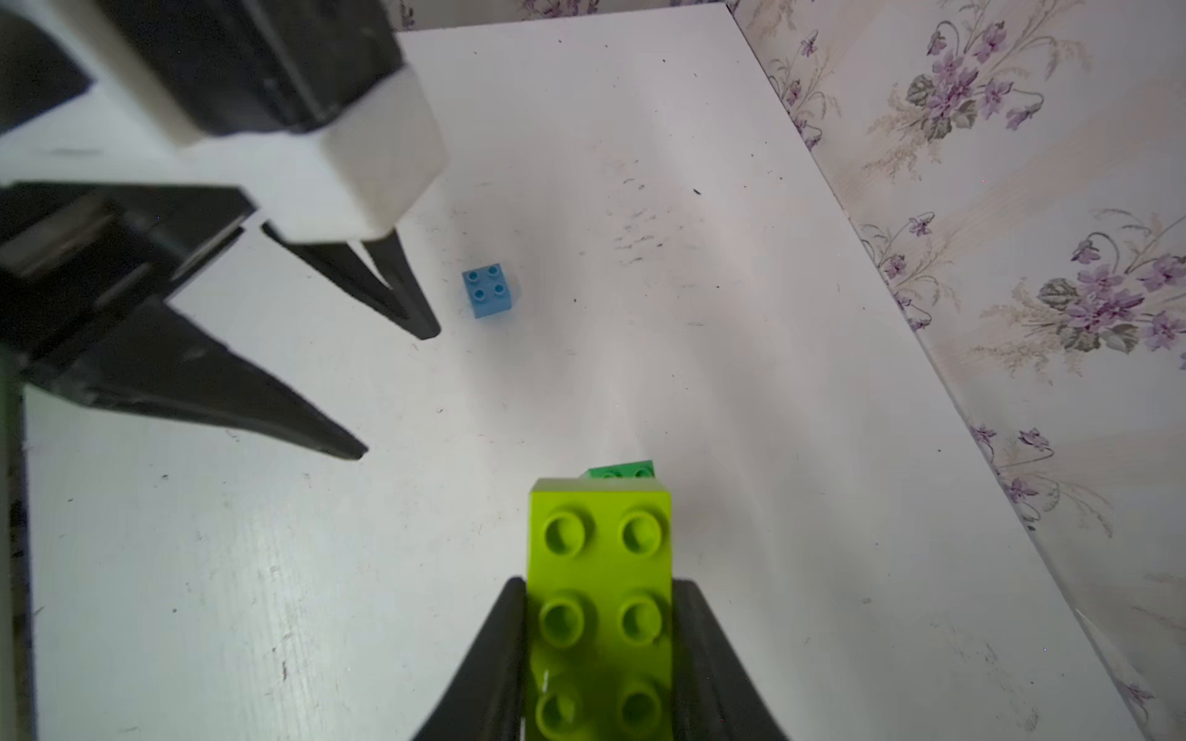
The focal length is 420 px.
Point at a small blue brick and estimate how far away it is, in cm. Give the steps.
Position in the image: (488, 289)
Endpoints: (481, 267), (494, 313)
Size in pixels = √((494 - 481)² + (313 - 267)²) = 48 px
Real size ≈ 3.7 cm
Distance from the camera = focal length · real size / size in pixels = 420 · 3.7 / 48 = 32.4 cm
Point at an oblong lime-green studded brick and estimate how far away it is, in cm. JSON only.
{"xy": [599, 541], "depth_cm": 8.4}
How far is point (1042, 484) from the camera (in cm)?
40.2
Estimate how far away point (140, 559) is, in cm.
25.8
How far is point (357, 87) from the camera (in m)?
0.075
